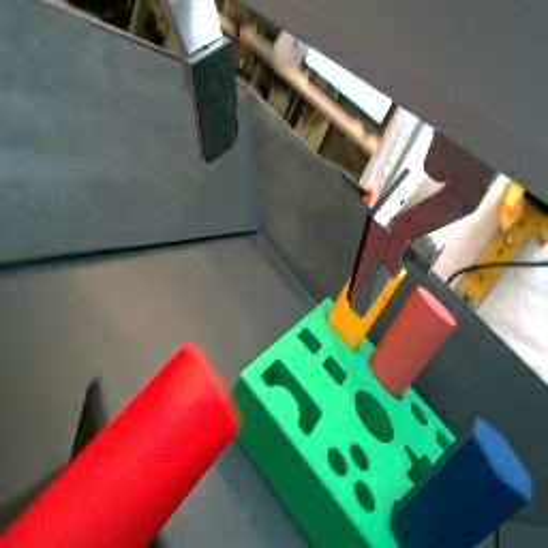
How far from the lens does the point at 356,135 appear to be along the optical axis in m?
1.840

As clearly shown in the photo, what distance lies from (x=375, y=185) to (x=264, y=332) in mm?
389

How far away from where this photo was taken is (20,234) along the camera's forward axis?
1.043ft

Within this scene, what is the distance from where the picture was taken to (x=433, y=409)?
498 millimetres

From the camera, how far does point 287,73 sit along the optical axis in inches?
81.84

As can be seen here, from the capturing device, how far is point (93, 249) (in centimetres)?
37.4

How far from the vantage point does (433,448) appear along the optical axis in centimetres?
39.7

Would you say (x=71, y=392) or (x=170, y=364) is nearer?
(x=170, y=364)

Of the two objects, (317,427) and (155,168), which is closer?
(317,427)

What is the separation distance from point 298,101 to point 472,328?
2.119m

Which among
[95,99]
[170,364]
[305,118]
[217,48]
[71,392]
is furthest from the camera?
[305,118]

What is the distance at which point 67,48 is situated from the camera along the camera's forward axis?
1.205ft

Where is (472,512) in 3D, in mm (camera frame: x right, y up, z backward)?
(150, -132, -243)

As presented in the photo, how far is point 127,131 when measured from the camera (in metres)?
0.420

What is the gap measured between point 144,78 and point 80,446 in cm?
36.8

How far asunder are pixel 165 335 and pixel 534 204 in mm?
518

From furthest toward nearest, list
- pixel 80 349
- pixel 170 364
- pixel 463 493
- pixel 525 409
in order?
1. pixel 525 409
2. pixel 80 349
3. pixel 463 493
4. pixel 170 364

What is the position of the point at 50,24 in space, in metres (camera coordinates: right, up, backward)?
(-0.233, 0.201, -0.355)

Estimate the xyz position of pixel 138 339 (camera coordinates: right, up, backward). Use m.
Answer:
(-0.133, -0.050, -0.342)

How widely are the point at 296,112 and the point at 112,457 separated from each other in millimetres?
2419

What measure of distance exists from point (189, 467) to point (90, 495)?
1.74 inches

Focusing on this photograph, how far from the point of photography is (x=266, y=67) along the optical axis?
7.821ft

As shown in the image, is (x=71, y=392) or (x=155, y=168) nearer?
(x=71, y=392)
